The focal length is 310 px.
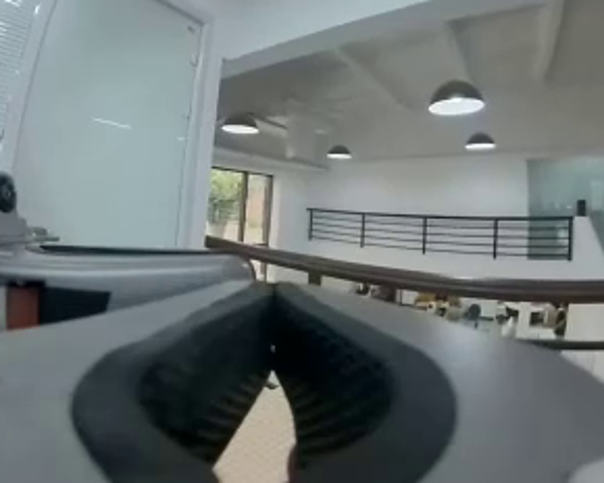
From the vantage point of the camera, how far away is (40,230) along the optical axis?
1157mm

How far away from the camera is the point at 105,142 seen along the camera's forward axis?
135.3 centimetres

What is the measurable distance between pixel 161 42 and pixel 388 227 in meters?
7.367

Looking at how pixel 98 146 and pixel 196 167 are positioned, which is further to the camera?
pixel 196 167

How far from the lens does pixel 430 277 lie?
1.345m

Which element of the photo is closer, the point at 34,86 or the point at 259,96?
the point at 34,86

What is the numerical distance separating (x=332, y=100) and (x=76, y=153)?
6.295 metres

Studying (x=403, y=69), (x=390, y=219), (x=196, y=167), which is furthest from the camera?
(x=390, y=219)

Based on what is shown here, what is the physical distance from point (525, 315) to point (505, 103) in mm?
4916

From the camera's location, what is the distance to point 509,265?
6828mm

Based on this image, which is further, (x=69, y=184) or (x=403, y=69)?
(x=403, y=69)

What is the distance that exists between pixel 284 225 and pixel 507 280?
7311 millimetres

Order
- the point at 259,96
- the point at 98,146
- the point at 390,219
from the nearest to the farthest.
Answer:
the point at 98,146, the point at 259,96, the point at 390,219

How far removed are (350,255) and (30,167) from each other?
801.1cm

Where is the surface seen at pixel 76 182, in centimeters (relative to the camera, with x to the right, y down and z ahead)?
(-108.3, -21.4, 128.6)

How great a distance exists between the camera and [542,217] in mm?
6325

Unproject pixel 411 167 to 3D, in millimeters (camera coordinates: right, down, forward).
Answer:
(2764, -1724, 7551)

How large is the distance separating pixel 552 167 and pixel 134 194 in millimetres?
8145

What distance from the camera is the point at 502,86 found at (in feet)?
18.359

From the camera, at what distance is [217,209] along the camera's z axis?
7026mm

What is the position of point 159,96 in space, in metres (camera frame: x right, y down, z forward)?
(-0.825, -0.782, 1.534)

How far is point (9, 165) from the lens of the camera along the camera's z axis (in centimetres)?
99.1

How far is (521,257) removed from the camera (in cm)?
666.9
